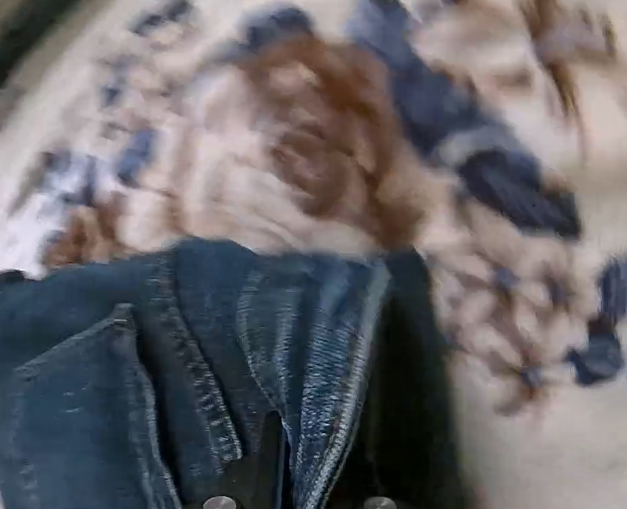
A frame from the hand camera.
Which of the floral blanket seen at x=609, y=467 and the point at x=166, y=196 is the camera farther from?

the point at x=166, y=196

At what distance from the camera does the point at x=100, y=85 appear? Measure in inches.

12.7 in

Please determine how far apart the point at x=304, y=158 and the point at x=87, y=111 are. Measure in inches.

9.7 in

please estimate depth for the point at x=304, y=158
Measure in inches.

8.3 in

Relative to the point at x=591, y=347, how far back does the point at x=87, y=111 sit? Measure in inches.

7.8 in

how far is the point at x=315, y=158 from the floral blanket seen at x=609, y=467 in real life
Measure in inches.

7.6 in

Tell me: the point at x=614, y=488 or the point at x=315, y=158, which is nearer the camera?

the point at x=614, y=488

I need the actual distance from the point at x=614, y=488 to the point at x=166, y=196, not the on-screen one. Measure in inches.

11.2 in

